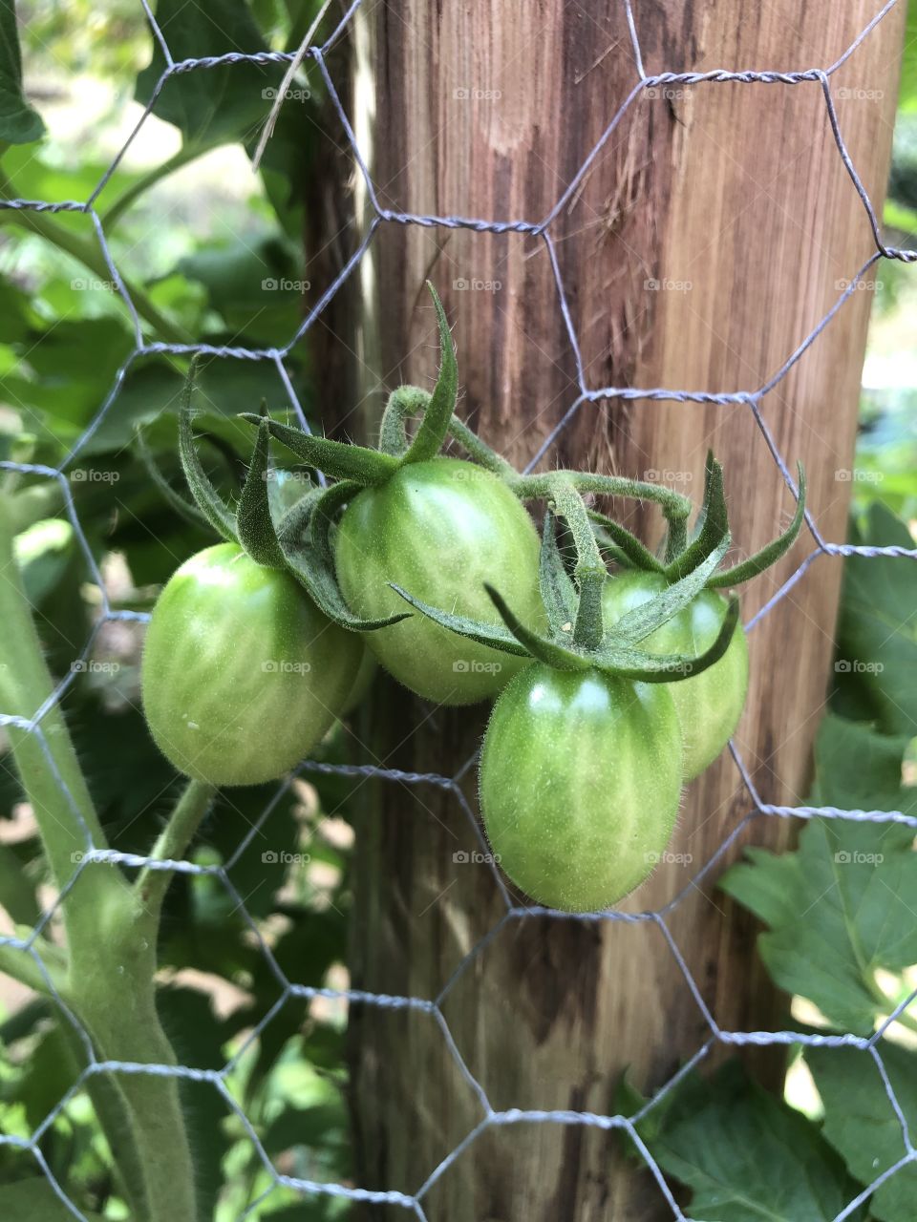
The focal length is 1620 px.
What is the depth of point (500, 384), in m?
0.297
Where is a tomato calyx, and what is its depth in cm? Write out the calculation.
Location: (586, 611)
Edges: (393, 587), (735, 626)
Size in the image = √((735 − 393)² + (626 − 587)²) = 344 px
Physical size ≈ 5.0 cm
Depth = focal length × physical size / size in the image = 1620 × 5.0 / 344 = 23.5 cm
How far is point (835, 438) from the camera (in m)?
0.313
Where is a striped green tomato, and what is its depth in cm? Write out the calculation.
Location: (581, 785)
Edges: (571, 909), (588, 670)
Size in the image = √((588 − 571)² + (909 − 670)²) = 240 px
Physical size ≈ 3.5 cm
Depth = focal length × physical size / size in the image = 1620 × 3.5 / 240 = 23.6 cm
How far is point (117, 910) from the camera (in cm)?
30.4
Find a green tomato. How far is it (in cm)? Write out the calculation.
Location: (440, 570)
Edges: (423, 462), (459, 702)
Size in the image = √((459 − 423)² + (702 − 462)²) = 243 px
Physical size ≈ 3.7 cm
Depth = focal length × physical size / size in the image = 1620 × 3.7 / 243 = 24.7 cm
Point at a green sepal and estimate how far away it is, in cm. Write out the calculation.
Location: (196, 467)
Edges: (191, 362), (223, 537)
Size in the image = √((223 − 191)² + (537 − 362)²) = 178 px
Physical size ≈ 2.9 cm
Depth = focal length × physical size / size in the image = 1620 × 2.9 / 178 = 26.4 cm
